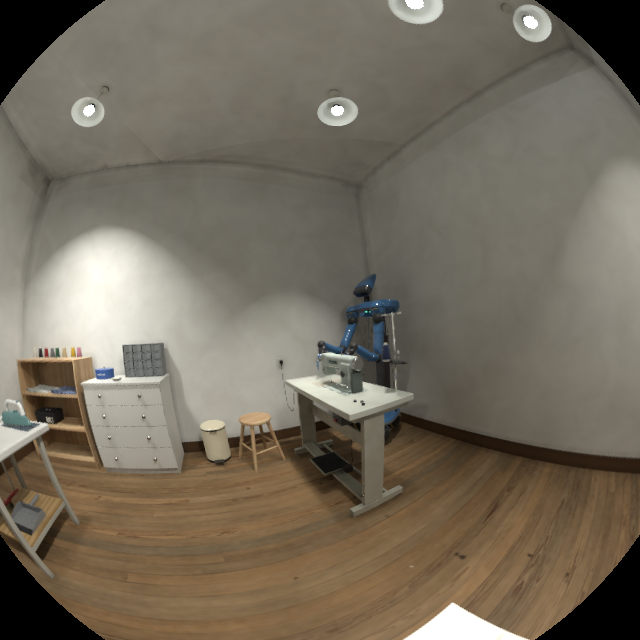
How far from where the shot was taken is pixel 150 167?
1819mm

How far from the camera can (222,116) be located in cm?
150.5

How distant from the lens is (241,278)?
2.291 meters

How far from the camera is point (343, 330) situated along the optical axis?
277.7 cm

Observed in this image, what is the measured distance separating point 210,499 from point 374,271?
117.92 inches

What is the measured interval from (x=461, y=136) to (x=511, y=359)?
209.5 centimetres

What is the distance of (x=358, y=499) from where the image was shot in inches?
48.83

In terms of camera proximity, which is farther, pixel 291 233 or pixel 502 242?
pixel 291 233

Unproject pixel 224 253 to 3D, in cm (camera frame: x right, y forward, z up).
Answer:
(-99.9, 222.3, 69.6)

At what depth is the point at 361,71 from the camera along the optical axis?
1125mm

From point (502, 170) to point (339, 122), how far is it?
146.6 cm

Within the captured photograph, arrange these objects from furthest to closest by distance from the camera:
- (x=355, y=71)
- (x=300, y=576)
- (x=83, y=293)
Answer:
(x=83, y=293) → (x=355, y=71) → (x=300, y=576)

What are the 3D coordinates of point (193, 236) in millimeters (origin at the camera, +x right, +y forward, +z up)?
(-1326, 2080, 876)

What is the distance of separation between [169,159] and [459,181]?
124.65 inches

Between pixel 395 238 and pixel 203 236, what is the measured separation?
2153 mm

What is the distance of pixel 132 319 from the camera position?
1.761 meters

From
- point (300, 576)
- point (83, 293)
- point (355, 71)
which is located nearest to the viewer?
point (300, 576)

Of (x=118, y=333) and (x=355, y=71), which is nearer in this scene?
(x=355, y=71)

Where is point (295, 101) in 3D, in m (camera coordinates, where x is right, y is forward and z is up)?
(-0.229, 1.479, 2.041)

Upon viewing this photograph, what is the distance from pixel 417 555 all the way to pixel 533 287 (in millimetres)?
1867

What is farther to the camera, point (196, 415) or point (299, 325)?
point (299, 325)

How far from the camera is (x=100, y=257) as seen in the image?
1.593 metres

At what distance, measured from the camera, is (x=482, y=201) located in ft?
4.828
